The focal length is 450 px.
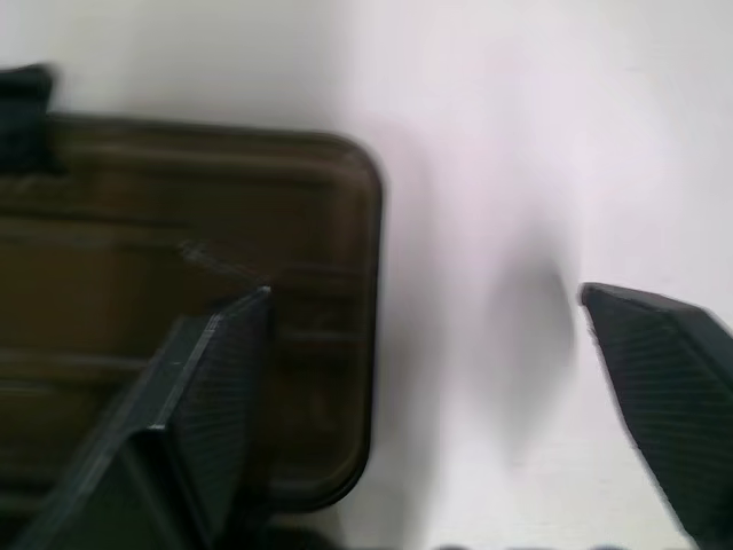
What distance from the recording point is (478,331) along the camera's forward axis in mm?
110

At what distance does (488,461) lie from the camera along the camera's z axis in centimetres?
10.5

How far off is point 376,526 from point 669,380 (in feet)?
0.218

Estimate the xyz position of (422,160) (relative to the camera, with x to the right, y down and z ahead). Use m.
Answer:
(0.016, -0.030, 0.118)

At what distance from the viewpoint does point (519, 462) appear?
0.344ft

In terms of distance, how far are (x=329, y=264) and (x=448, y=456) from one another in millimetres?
53

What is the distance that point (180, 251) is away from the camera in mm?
106

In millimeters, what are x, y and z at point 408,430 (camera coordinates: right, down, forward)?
(11, 36, 104)

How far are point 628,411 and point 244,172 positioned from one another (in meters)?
0.099

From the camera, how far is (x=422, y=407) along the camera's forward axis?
0.347 ft

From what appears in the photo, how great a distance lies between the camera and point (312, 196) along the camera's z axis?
0.113 metres

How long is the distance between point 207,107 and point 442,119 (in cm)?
6.2

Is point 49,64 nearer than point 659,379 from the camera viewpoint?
No

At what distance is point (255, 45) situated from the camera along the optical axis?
12.2 cm

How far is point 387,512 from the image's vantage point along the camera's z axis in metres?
0.100

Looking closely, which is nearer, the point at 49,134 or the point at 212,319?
the point at 212,319

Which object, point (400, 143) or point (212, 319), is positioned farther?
point (400, 143)

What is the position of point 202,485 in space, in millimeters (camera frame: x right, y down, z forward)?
(-23, 30, 64)

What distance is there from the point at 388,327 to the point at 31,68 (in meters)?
0.114

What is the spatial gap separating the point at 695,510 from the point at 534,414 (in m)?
0.042

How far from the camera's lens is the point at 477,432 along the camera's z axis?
0.106m
